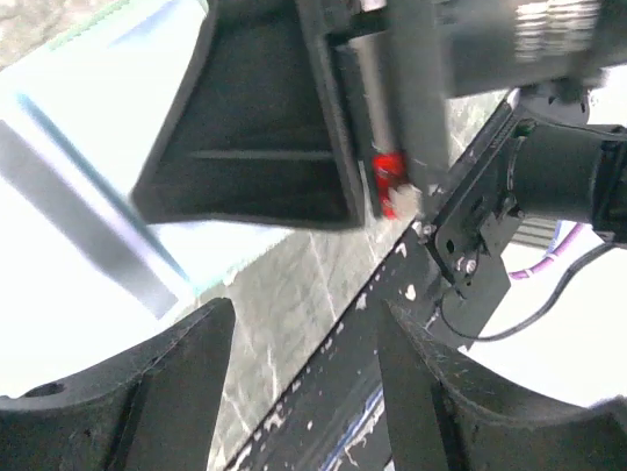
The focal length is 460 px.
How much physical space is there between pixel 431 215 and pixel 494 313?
118 millimetres

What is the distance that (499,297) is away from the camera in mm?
348

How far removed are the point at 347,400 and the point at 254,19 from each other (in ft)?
0.73

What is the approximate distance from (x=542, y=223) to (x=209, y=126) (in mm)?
324

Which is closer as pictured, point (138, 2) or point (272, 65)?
point (272, 65)

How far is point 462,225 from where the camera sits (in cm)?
29.4

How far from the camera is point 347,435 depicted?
27.2cm

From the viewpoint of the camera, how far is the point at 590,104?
1.240 ft

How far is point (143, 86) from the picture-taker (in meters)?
0.17

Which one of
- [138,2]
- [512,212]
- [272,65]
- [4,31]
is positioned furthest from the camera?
[512,212]

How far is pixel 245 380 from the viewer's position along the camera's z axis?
224 millimetres

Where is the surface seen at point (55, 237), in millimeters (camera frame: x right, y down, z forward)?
(-89, 1, 157)

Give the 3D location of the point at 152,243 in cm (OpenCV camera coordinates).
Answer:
(-6.2, 0.3, 17.5)

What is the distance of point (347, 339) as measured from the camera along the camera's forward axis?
261 millimetres

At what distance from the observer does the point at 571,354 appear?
46.5cm

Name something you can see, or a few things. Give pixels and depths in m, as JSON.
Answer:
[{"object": "holder", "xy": [91, 90], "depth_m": 0.161}]

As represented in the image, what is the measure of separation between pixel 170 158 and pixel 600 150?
24.5 cm

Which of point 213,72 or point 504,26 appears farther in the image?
point 213,72
